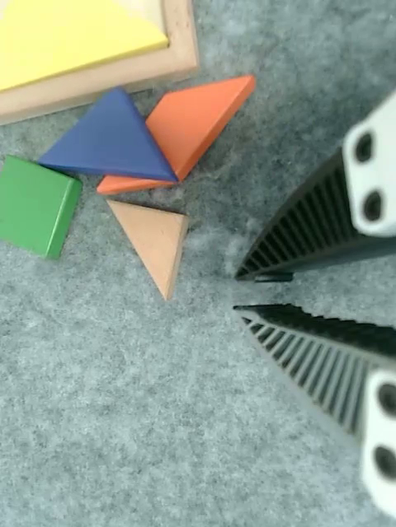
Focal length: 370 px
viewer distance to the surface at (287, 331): 10.2 centimetres.
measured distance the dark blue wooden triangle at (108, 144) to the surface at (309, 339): 10.5 centimetres.
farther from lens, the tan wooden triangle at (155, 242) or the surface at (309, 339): The tan wooden triangle at (155, 242).
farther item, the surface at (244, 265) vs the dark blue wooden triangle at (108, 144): The dark blue wooden triangle at (108, 144).
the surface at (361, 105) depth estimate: 13.8 centimetres.
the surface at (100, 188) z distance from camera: 15.3 centimetres.
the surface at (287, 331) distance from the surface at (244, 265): 3.1 centimetres.
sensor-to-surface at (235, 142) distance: 14.9 centimetres.
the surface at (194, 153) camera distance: 14.3 centimetres.
